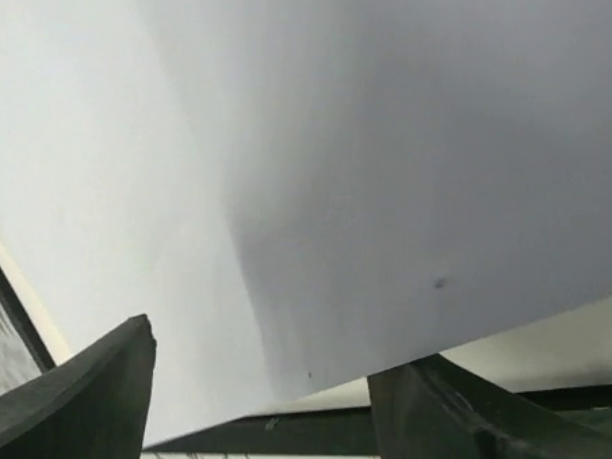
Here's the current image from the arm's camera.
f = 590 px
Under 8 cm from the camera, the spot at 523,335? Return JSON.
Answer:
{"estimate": false}
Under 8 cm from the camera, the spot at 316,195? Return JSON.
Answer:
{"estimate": false}
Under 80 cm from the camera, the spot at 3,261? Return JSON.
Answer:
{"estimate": true}
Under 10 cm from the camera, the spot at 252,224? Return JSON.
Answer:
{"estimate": false}
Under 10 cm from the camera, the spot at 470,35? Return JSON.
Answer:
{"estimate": false}
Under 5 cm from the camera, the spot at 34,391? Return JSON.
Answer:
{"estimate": false}
